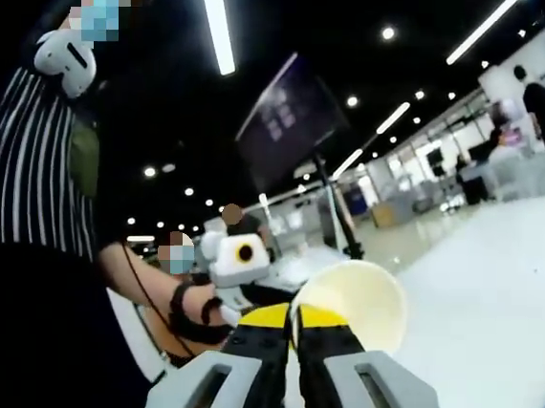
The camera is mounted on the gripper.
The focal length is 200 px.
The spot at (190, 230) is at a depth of 5.45 m.
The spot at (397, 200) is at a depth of 4.31 m.
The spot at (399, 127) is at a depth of 4.31 m.
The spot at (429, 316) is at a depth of 0.30 m.
